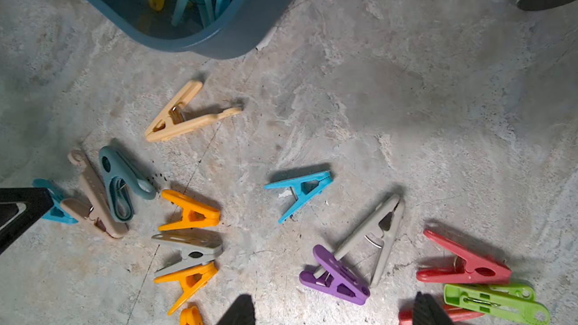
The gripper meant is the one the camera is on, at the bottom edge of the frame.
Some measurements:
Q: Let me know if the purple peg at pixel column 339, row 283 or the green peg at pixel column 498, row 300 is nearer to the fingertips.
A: the purple peg
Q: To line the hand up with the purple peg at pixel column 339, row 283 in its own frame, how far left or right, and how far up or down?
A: right by 0.9 cm / down by 8.2 cm
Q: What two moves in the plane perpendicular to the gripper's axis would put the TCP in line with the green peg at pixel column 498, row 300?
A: right by 10.4 cm / down by 7.2 cm
